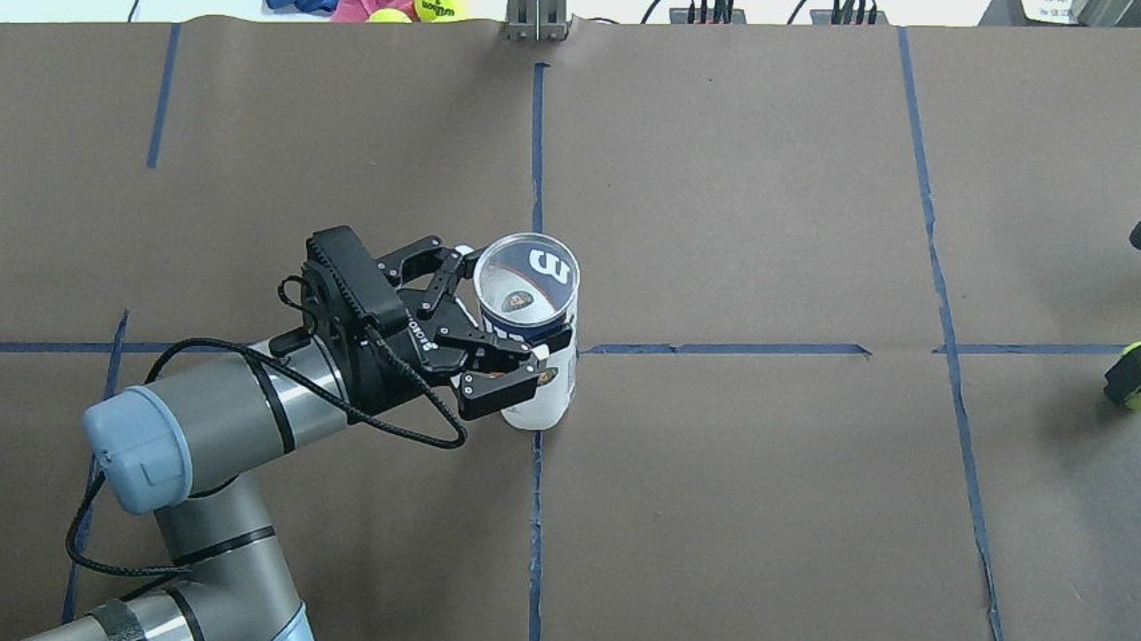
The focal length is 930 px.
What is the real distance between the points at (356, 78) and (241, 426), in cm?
58.5
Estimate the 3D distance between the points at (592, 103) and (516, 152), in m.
0.103
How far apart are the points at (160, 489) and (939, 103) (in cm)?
88.0
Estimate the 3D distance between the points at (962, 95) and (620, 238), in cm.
41.9
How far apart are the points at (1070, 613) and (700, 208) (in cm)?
51.2
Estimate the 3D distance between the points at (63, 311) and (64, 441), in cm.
13.6
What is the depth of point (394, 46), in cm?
102.8
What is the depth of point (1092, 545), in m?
0.830
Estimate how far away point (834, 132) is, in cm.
98.8
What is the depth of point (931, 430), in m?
0.868
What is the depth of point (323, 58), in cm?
102.3
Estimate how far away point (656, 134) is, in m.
0.985
